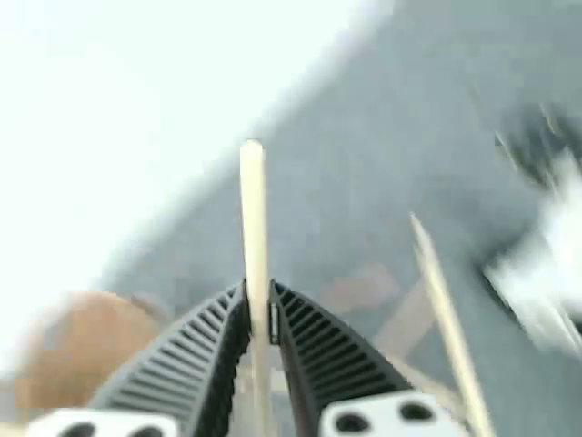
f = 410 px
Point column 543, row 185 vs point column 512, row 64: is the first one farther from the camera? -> No
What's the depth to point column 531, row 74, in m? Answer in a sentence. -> The distance between the lens and point column 531, row 74 is 0.427 meters.
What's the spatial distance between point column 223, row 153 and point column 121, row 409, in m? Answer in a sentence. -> Taking depth into account, point column 223, row 153 and point column 121, row 409 are 0.392 meters apart.
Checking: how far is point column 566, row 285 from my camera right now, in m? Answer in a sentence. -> From where the picture was taken, point column 566, row 285 is about 0.317 meters away.
